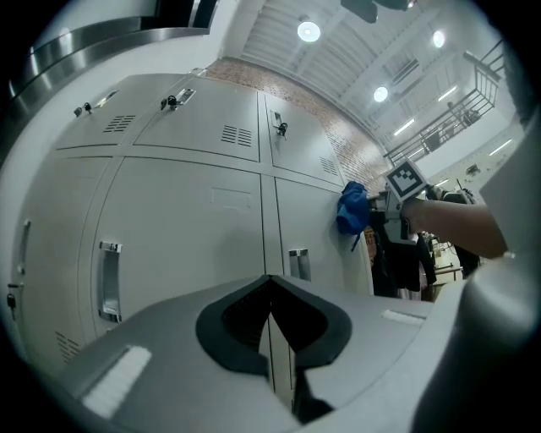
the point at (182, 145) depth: 19 centimetres
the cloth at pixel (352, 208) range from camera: 26 centimetres
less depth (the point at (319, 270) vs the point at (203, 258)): the point at (203, 258)
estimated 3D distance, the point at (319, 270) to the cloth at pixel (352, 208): 16 centimetres
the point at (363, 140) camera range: 320 centimetres
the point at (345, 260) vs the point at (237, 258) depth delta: 9 centimetres
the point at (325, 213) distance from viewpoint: 29 centimetres
